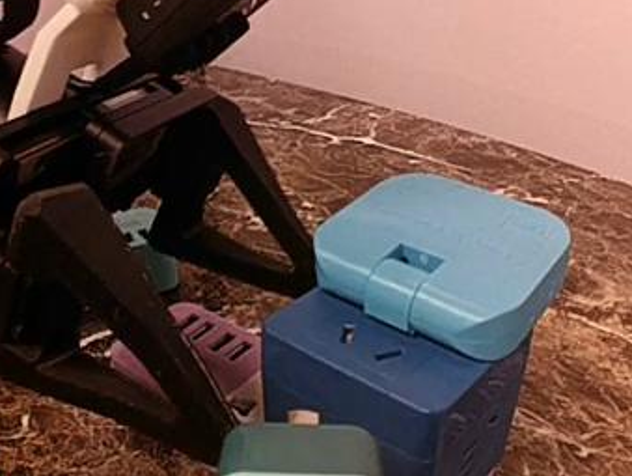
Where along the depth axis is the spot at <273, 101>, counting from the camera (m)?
0.643 m
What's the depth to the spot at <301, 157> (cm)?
50.9 cm
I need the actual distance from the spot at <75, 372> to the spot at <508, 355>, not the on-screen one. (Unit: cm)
12.0 cm
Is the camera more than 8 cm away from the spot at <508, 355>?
yes
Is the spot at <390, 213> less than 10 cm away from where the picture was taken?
no
